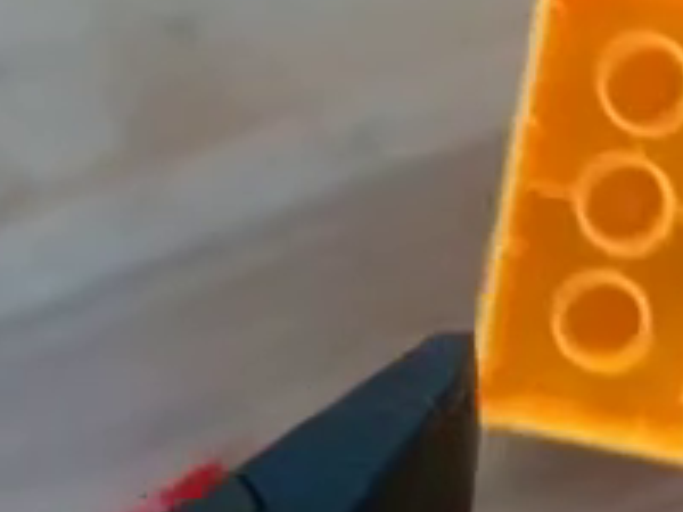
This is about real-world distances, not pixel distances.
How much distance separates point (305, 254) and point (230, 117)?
25mm

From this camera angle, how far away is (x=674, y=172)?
0.142 m

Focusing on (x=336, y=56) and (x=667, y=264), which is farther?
(x=336, y=56)

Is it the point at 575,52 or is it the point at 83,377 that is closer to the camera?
the point at 575,52

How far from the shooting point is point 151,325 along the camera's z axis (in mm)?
192

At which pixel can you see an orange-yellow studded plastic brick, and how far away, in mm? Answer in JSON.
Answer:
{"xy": [630, 206], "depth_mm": 144}

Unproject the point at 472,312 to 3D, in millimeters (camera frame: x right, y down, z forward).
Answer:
(21, 9, 176)

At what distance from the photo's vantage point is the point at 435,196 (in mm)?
176

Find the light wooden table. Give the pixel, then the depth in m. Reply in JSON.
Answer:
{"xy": [175, 83], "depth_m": 0.188}

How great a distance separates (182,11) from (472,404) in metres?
0.108

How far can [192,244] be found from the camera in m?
0.189

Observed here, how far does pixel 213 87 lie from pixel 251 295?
34 mm

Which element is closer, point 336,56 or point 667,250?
point 667,250

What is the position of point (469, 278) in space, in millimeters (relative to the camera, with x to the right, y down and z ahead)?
(20, 3, 175)

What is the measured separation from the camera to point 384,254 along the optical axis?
0.179 meters

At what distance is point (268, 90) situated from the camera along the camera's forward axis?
184 mm

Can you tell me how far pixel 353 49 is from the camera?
0.180 metres

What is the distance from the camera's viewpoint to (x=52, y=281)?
0.642ft

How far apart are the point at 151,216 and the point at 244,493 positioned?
0.119m
